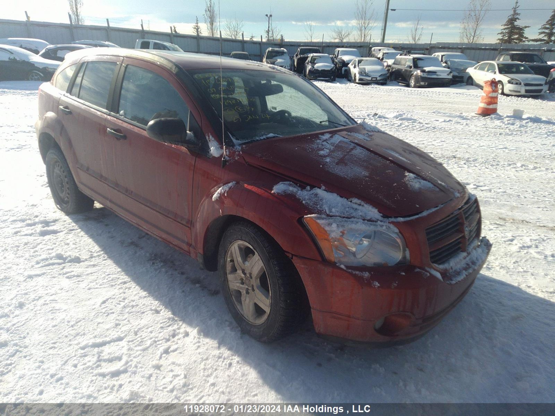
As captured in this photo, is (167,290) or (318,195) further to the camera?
(167,290)

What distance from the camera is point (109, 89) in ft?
11.5

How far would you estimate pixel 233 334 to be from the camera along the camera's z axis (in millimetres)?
2568

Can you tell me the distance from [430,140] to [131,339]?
695cm

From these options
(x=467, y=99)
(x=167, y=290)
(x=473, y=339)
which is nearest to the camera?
(x=473, y=339)

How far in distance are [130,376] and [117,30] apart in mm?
31335

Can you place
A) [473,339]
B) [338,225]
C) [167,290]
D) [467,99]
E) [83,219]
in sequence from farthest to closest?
1. [467,99]
2. [83,219]
3. [167,290]
4. [473,339]
5. [338,225]

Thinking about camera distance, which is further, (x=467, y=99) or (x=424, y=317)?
(x=467, y=99)

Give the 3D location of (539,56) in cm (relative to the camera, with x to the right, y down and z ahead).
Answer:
(1278, -740, 1869)

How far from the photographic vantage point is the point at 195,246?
2787mm

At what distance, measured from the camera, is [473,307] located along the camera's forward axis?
9.32ft

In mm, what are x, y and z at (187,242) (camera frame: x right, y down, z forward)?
(-674, 261, 2859)

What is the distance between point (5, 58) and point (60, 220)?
1476cm

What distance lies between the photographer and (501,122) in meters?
9.36

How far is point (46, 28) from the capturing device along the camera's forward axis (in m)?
26.3

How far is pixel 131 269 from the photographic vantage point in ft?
10.8

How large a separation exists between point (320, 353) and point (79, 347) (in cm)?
152

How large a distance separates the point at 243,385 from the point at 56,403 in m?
0.99

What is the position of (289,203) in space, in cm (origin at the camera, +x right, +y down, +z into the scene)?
(7, -3, 214)

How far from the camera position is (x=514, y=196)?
4.89 metres

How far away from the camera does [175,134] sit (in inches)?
100

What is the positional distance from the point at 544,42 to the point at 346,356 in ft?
205

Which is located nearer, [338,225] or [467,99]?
[338,225]
